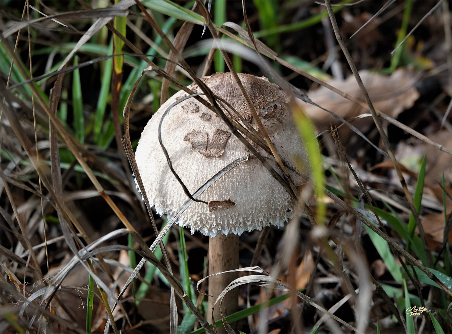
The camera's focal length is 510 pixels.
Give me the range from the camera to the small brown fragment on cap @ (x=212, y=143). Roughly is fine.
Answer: 0.29 metres.
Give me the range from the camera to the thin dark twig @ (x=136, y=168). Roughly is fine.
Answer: 0.29 metres.
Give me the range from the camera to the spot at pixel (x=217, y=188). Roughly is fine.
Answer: 0.28 metres.
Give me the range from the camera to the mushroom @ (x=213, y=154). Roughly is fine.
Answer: 0.29 metres.
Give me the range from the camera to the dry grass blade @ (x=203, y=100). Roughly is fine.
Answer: 0.27 metres.
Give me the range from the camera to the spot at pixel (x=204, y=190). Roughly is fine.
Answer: 0.28 metres.
